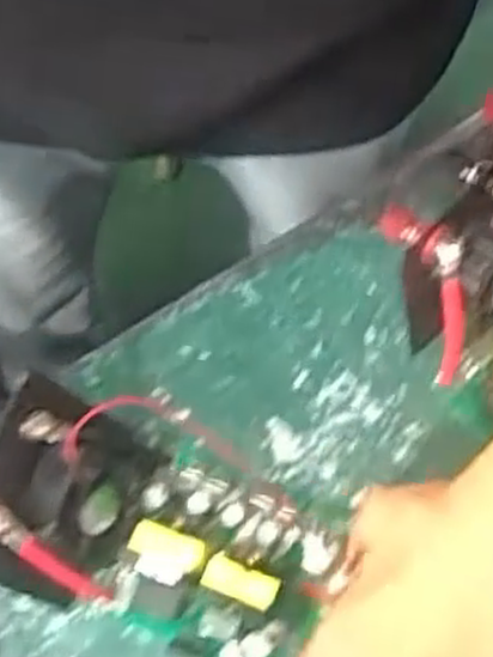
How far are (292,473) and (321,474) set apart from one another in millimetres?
15

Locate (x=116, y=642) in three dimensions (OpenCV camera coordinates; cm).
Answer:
(-6.7, 16.1, 48.6)

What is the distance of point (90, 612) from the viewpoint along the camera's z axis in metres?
0.490

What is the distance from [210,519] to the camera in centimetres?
49.0

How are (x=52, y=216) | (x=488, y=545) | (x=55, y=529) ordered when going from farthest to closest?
(x=52, y=216), (x=55, y=529), (x=488, y=545)

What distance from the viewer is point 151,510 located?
1.563ft

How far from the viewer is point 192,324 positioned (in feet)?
1.768

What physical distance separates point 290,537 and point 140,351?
0.441 feet

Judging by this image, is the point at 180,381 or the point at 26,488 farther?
the point at 180,381

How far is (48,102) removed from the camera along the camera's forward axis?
0.441 metres

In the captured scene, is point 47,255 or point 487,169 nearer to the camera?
point 487,169

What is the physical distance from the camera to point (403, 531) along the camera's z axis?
0.381 metres

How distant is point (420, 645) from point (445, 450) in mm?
150

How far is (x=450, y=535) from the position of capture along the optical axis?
1.192ft

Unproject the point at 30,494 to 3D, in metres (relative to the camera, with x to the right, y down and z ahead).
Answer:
(-0.103, 0.079, 0.447)

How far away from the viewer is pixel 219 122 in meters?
0.461

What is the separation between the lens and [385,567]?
383 millimetres

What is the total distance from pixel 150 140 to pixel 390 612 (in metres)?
0.250

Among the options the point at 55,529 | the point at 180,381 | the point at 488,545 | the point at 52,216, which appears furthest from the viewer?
the point at 52,216

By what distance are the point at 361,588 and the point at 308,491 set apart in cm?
11.7

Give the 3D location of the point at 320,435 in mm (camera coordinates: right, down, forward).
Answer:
(40, 58, 513)

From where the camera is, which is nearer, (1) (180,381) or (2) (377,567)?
(2) (377,567)

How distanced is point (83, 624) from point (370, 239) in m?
0.265
